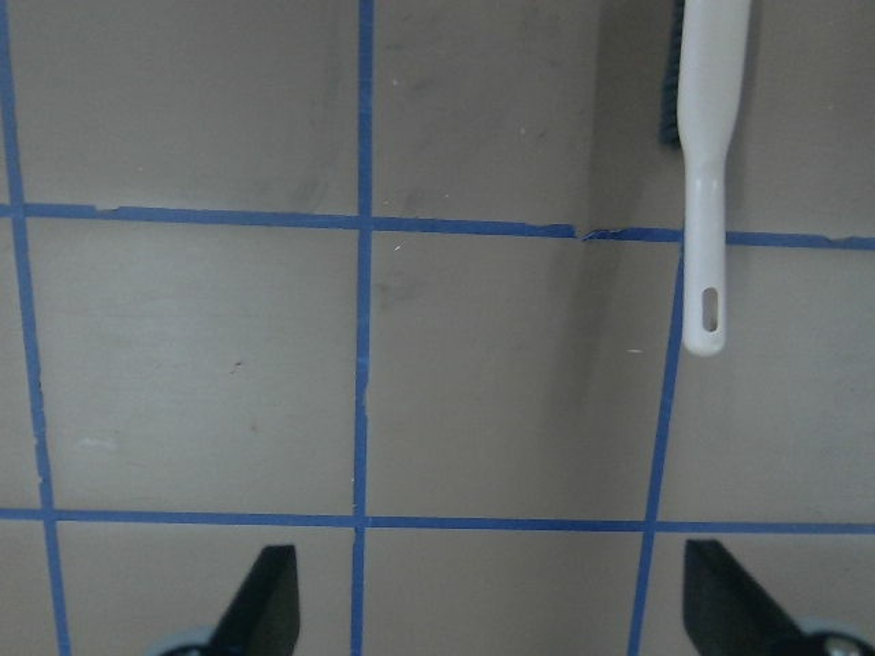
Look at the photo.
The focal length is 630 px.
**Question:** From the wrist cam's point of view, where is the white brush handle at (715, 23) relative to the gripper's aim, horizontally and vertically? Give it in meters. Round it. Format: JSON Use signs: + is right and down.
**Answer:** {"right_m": 0.16, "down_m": -0.22}

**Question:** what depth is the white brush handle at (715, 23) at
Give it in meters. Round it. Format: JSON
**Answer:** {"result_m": 0.39}

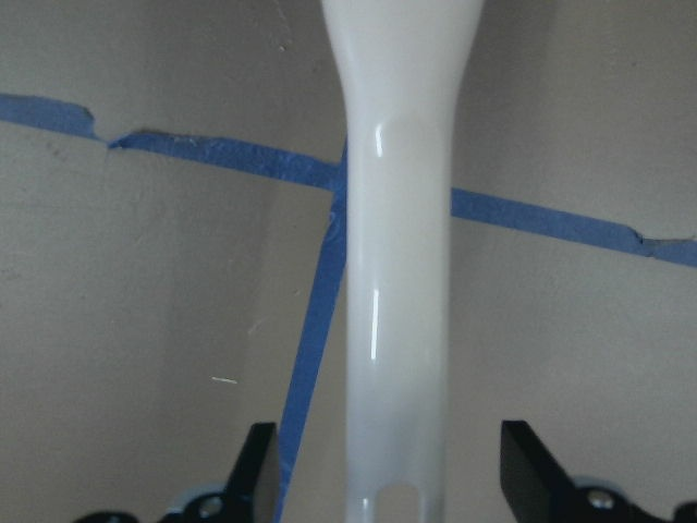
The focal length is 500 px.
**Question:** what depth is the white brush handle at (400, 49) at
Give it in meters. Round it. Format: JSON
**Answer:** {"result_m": 0.10}

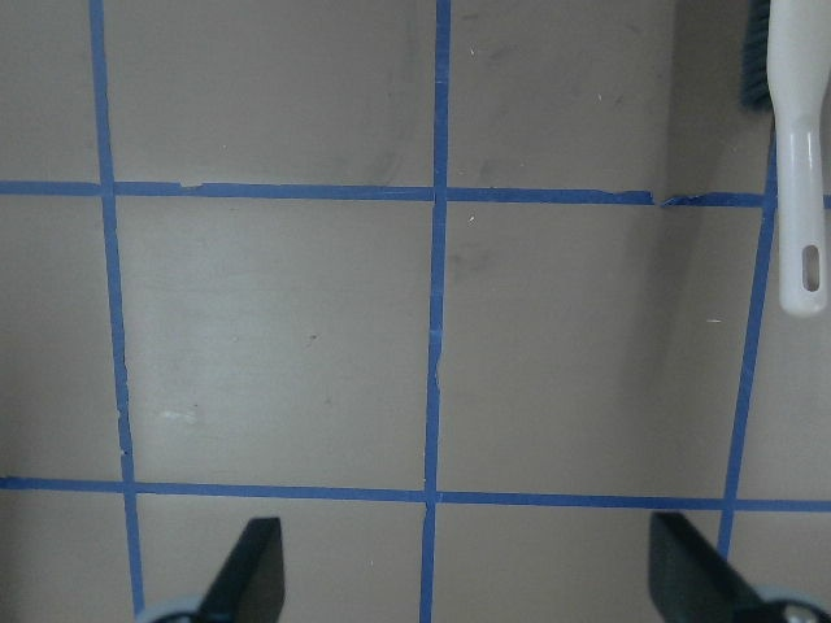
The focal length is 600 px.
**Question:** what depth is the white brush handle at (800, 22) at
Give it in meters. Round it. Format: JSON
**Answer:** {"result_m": 0.36}

